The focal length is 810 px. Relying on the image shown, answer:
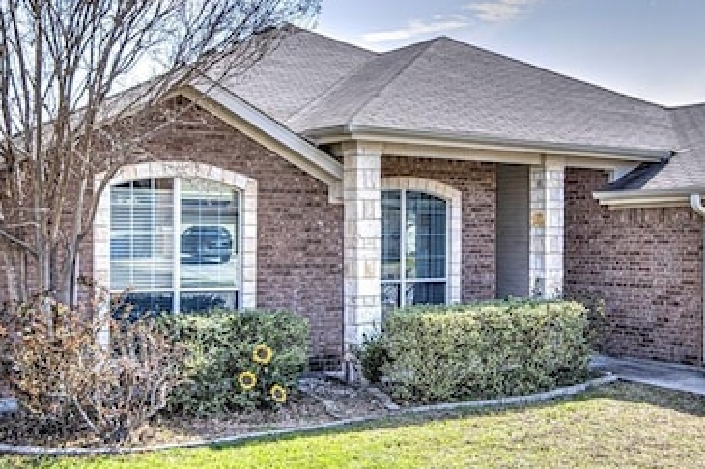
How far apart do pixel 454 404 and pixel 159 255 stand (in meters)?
4.21

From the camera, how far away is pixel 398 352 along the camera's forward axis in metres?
10.1

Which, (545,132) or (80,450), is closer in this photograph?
(80,450)

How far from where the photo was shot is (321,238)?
38.3 feet

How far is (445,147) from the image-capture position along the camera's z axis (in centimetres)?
1182

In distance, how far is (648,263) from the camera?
13268mm

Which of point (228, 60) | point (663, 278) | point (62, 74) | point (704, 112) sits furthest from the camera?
point (704, 112)

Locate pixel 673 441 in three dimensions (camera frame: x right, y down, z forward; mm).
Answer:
(3324, 2141, 8134)

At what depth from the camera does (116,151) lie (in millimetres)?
9627

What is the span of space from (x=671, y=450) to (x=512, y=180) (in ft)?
26.6

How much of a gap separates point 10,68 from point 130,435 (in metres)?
4.27

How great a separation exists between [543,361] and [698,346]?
3.31 m

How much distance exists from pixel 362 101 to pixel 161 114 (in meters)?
3.13

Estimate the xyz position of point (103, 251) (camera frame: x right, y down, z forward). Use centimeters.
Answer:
(-305, 22, 1014)

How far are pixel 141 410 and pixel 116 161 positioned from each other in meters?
2.95

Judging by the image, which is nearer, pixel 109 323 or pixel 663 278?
pixel 109 323

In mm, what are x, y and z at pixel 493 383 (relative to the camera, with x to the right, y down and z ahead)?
(1843, 1940, 10399)

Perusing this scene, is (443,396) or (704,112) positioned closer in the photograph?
(443,396)

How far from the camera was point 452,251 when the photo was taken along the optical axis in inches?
526

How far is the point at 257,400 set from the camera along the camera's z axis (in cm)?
959

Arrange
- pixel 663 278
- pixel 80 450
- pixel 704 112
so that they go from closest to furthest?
pixel 80 450 < pixel 663 278 < pixel 704 112

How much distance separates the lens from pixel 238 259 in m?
11.1

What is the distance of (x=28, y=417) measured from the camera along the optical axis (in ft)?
28.2
